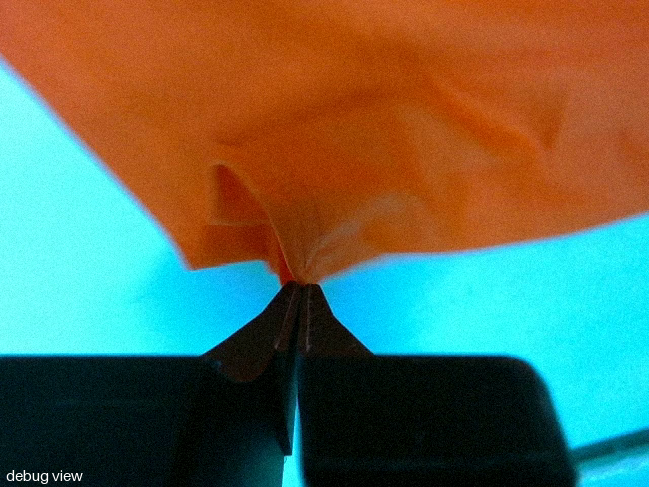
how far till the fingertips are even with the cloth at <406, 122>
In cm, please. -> 6.1
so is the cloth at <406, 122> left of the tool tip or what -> no
